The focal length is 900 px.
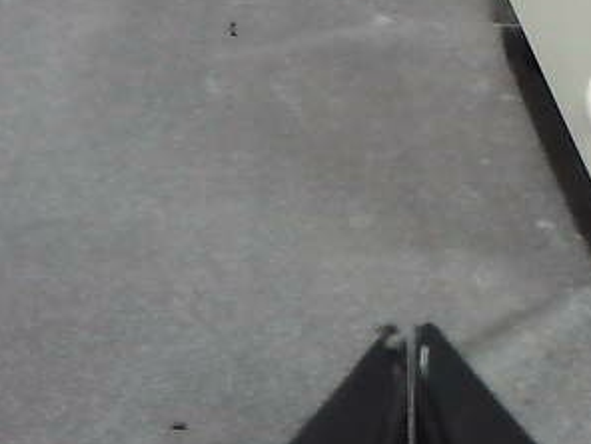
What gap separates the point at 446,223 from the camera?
332mm

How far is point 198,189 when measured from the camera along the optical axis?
13.68 inches

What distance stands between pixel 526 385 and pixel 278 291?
0.085 meters

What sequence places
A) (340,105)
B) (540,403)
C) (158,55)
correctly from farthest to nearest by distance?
(158,55) > (340,105) > (540,403)

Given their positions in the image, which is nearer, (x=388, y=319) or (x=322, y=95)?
(x=388, y=319)

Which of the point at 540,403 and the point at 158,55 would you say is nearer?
the point at 540,403

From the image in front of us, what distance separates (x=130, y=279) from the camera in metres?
0.310

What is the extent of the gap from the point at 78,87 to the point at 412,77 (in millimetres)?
148

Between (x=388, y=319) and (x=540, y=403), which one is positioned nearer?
(x=540, y=403)

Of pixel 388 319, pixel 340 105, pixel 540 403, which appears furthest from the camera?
pixel 340 105

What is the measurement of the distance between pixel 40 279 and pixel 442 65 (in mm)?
211

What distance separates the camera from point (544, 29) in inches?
14.06

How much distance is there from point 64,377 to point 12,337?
0.080 feet

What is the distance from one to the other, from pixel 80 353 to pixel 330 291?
0.078 meters

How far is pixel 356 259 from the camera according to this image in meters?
0.316

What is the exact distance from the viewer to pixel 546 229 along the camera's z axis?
0.328m

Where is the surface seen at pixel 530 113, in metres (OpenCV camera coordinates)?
(0.104, -0.048, 0.391)

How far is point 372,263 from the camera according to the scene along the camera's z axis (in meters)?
0.314

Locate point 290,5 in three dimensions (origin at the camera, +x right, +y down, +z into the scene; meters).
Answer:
(-0.003, -0.114, 0.474)

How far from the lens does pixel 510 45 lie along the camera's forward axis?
1.445ft

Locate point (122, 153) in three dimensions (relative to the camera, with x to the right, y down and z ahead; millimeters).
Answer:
(-67, -27, 366)

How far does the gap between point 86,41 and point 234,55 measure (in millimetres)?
70

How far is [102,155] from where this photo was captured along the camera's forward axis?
14.37 inches
